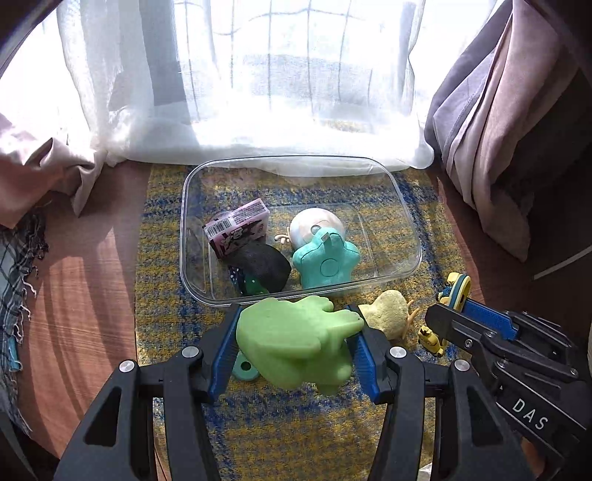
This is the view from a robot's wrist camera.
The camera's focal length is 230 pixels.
By what amount is the spot at column 147, row 164 deeper than the spot at column 361, row 413 in cm? Tell me briefly. Just about 8.1 centimeters.
How far is the spot at column 369, row 229 from where the picture was taken in cm? Tell me briefly. The depth is 31.5 centimeters.
Say the depth of the spot at column 111, row 285. (Unit: cm) Tell me briefly. I'd estimate 22.5 centimeters.
